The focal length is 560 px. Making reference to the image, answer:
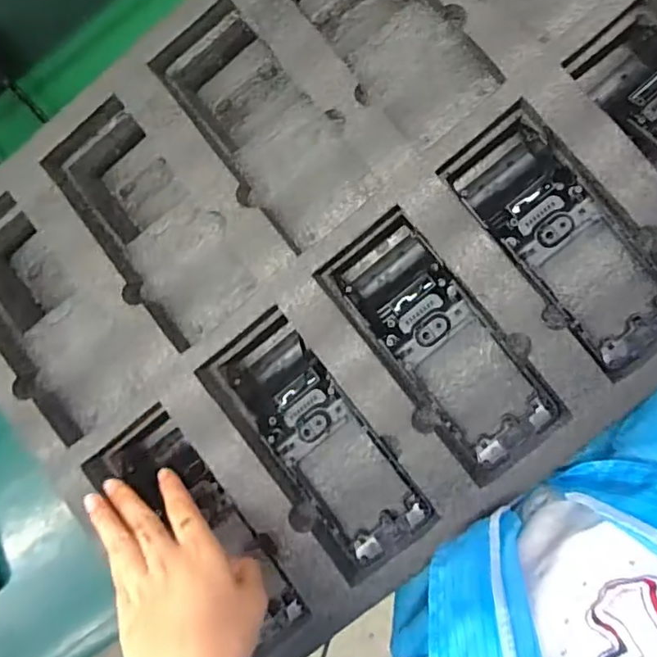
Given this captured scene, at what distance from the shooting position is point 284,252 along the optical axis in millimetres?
414

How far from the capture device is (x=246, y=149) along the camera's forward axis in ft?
1.427

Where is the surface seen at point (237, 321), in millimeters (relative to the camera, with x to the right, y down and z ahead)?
(-65, -9, 429)

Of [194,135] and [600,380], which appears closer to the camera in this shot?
[600,380]

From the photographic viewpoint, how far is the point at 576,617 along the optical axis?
0.278 metres

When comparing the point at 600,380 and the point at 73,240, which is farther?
the point at 73,240

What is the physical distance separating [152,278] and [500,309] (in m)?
0.275

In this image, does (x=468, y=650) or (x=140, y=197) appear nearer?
(x=468, y=650)

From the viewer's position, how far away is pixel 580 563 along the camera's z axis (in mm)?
298

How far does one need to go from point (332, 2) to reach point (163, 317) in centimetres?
29.6

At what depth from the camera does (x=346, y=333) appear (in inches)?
16.13

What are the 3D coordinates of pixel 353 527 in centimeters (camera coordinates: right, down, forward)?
(2.2, 14.4, 44.9)

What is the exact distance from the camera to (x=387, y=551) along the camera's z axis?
429 millimetres

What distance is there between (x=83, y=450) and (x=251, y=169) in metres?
0.249

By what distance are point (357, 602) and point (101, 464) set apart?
225 millimetres

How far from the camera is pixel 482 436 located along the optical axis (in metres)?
0.415

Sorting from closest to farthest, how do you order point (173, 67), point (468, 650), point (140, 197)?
point (468, 650) < point (173, 67) < point (140, 197)

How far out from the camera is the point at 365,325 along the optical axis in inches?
16.93

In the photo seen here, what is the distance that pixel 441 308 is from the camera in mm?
414

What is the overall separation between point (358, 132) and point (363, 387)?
0.184m

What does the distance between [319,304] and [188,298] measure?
4.57 inches

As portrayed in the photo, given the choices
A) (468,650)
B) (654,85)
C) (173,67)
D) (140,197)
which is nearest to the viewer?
(468,650)

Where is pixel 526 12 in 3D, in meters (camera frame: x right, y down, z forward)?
(0.147, -0.236, 0.375)
